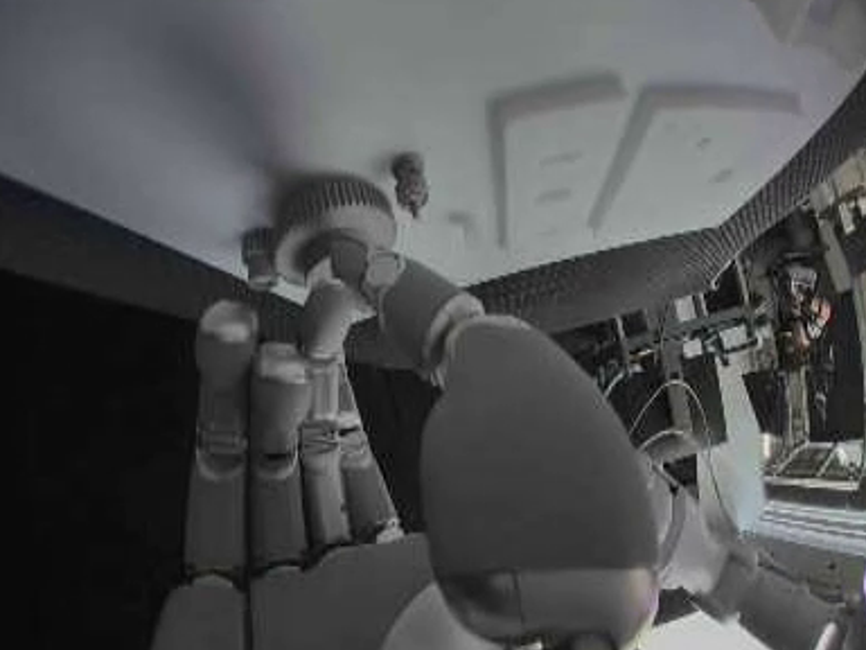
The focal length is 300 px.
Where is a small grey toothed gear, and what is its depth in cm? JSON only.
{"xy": [323, 206], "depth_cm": 11.4}
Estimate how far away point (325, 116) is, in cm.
9.0
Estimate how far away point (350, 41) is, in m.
0.067
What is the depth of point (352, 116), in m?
0.092
